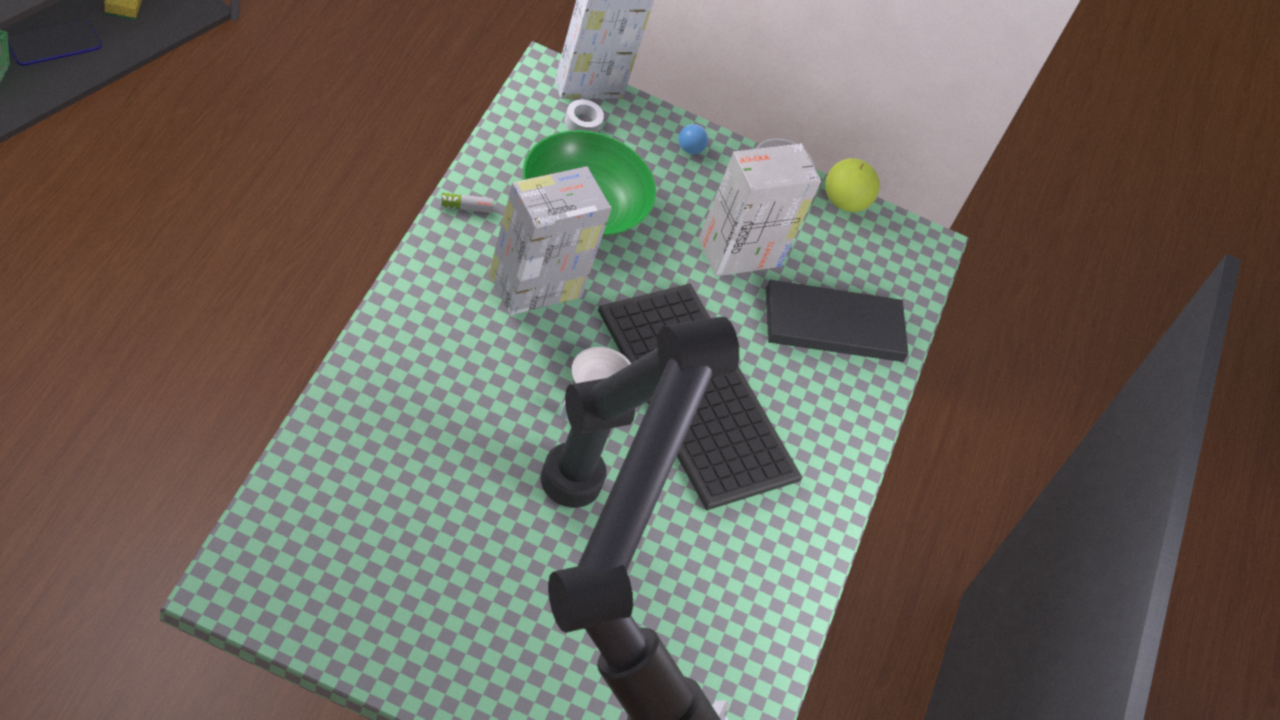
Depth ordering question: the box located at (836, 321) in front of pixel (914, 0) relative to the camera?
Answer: Yep.
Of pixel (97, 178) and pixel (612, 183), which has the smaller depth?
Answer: Pixel (612, 183).
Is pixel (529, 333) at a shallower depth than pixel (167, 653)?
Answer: Yep.
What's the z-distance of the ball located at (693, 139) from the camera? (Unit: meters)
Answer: Around 2.37 metres.
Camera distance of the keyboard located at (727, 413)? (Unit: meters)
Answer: Around 2.14 metres.
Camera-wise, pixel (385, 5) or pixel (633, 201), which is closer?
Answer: Pixel (633, 201).
